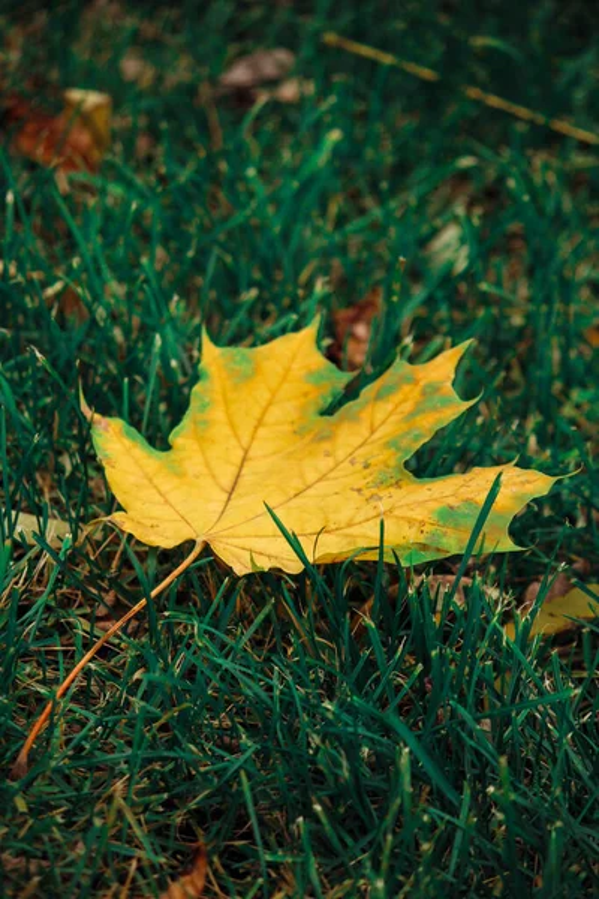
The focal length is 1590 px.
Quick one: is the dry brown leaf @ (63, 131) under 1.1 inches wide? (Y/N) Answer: N
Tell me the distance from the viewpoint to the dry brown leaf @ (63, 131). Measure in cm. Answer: 76 centimetres
